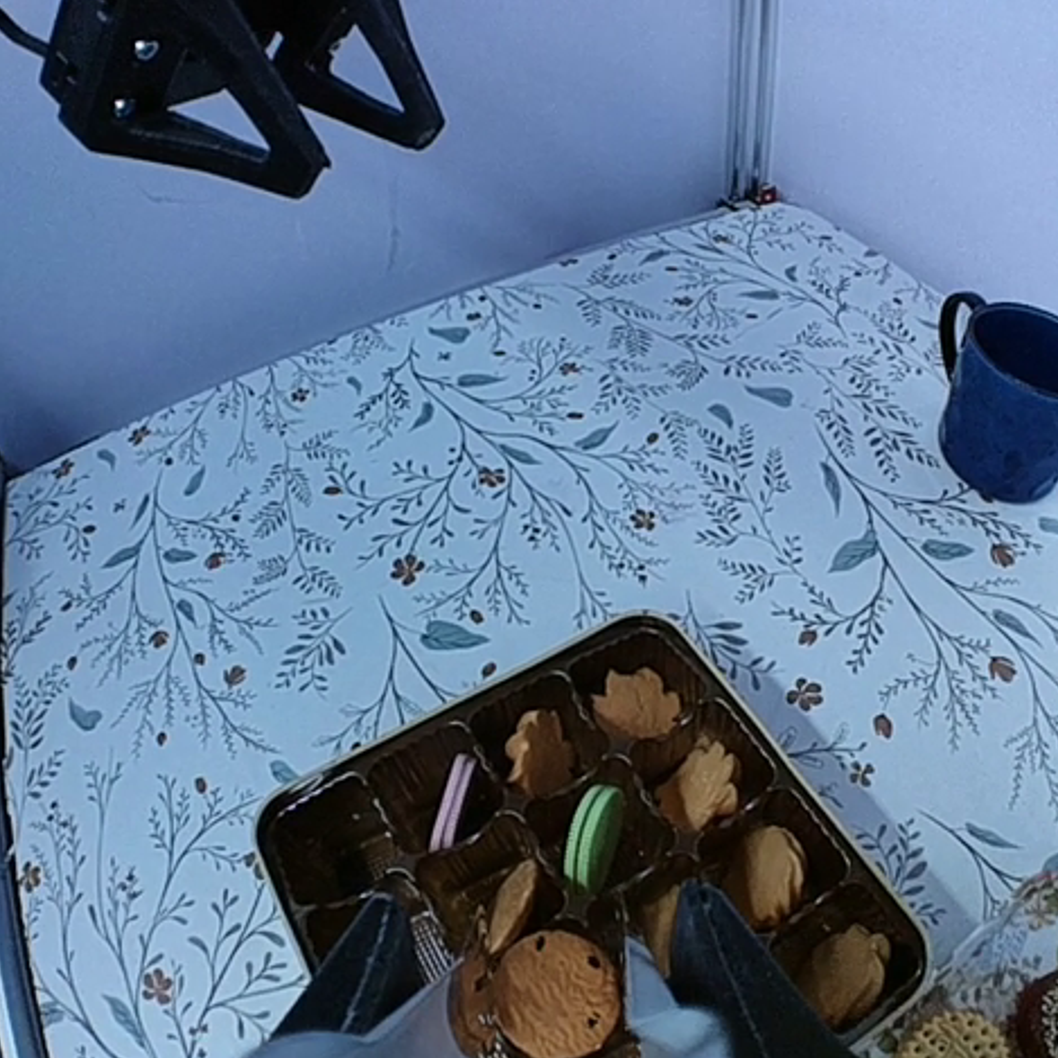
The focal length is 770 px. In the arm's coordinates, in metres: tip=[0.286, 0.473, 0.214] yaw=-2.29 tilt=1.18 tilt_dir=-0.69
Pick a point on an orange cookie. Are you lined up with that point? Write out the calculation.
Orange cookie: at (700, 795)
Going straight down, the gripper lands at: (581, 1026)
Gap right in the picture ≈ 0.047 m
Gap up in the picture ≈ 0.083 m
Picture right, in the arm's axes = (cos(yaw), sin(yaw)) = (cos(-2.29), sin(-2.29)) = (-0.659, -0.752)
Picture up, in the arm's axes = (-sin(yaw), cos(yaw)) = (0.752, -0.659)
Move = gap right · picture right + gap up · picture up = 0.047 · (-0.659, -0.752) + 0.083 · (0.752, -0.659) = (0.031, -0.090) m
Goal = tip + move = (0.286, 0.473) + (0.031, -0.090) = (0.317, 0.383) m
Distance to move = √(0.031² + (-0.090)²) = 0.095 m
Lined up (within 0.02 m)? 0.095 ≥ 0.02, so no
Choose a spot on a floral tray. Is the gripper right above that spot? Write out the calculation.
Floral tray: at (1056, 926)
Going straight down, the gripper lands at: (581, 1026)
Gap right in the picture ≈ 0.197 m
Gap up in the picture ≈ 0.012 m
Picture right, in the arm's axes = (cos(yaw), sin(yaw)) = (cos(-2.29), sin(-2.29)) = (-0.659, -0.752)
Picture up, in the arm's axes = (-sin(yaw), cos(yaw)) = (0.752, -0.659)
Move = gap right · picture right + gap up · picture up = 0.197 · (-0.659, -0.752) + 0.012 · (0.752, -0.659) = (-0.121, -0.156) m
Goal = tip + move = (0.286, 0.473) + (-0.121, -0.156) = (0.165, 0.317) m
Distance to move = √((-0.121)² + (-0.156)²) = 0.197 m
Lined up (within 0.02 m)? 0.197 ≥ 0.02, so no
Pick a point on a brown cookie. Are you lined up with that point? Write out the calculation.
Brown cookie: at (540, 752)
Going straight down, the gripper lands at: (581, 1026)
Gap right in the picture ≈ -0.012 m
Gap up in the picture ≈ 0.105 m
Picture right, in the arm's axes = (cos(yaw), sin(yaw)) = (cos(-2.29), sin(-2.29)) = (-0.659, -0.752)
Picture up, in the arm's axes = (-sin(yaw), cos(yaw)) = (0.752, -0.659)
Move = gap right · picture right + gap up · picture up = -0.012 · (-0.659, -0.752) + 0.105 · (0.752, -0.659) = (0.087, -0.060) m
Goal = tip + move = (0.286, 0.473) + (0.087, -0.060) = (0.373, 0.413) m
Distance to move = √(0.087² + (-0.060)²) = 0.106 m
Lined up (within 0.02 m)? 0.106 ≥ 0.02, so no
